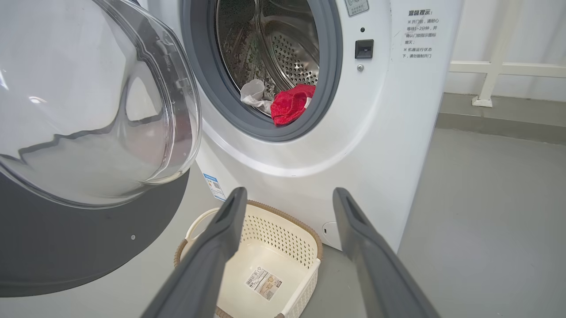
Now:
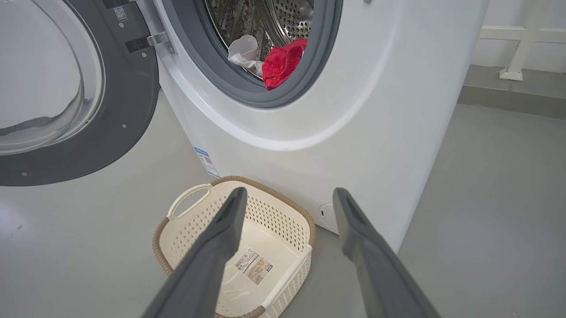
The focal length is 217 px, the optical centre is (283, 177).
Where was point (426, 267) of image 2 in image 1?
[420, 276]
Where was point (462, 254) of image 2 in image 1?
[450, 263]
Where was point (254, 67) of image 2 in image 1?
[262, 106]
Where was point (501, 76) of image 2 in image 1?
[473, 103]
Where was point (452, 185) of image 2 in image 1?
[437, 202]
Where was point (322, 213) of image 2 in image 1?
[325, 230]
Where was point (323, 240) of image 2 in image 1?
[328, 256]
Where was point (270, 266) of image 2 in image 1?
[280, 282]
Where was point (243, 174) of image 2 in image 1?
[250, 197]
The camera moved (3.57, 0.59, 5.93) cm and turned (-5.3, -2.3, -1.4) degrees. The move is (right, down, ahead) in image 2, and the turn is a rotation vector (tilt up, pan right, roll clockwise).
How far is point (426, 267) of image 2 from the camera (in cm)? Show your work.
Same point in image 1: (420, 276)
Lens distortion: small
Corrected for the turn = (420, 276) rotated by (5.3, 2.3, 1.4) degrees = (425, 258)
Shift in y = 258 − 267 = -9 px, too small to triangulate
Depth ≈ 43.1 cm
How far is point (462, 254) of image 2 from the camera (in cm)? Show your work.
Same point in image 1: (450, 263)
Lens distortion: too large to triangulate
Depth ≈ 43.7 cm
